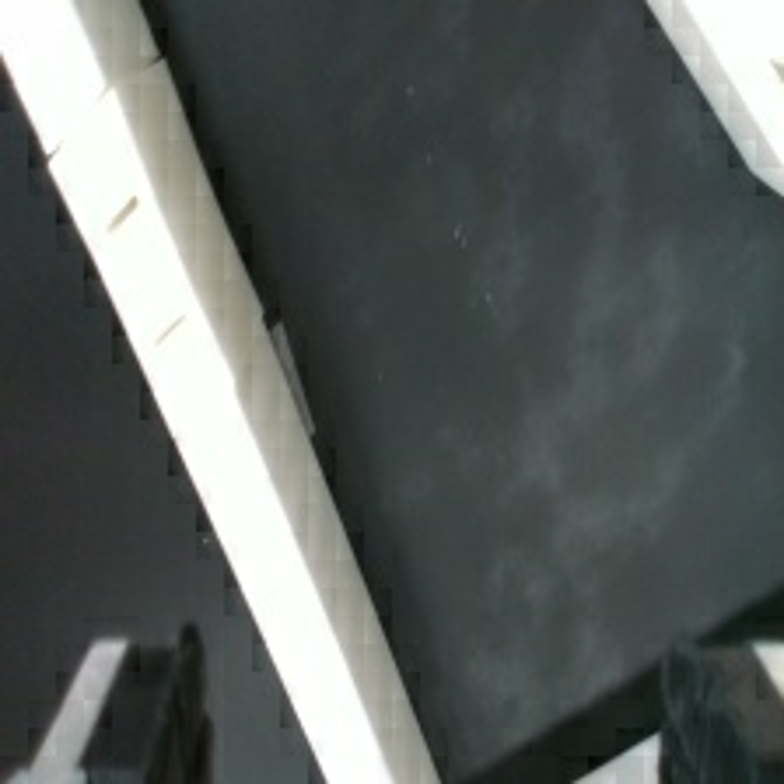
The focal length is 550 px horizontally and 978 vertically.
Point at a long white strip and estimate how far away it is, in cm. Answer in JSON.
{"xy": [127, 173], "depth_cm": 13.4}
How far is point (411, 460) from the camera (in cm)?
18.4
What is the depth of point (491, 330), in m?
0.172
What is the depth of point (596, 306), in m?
0.169
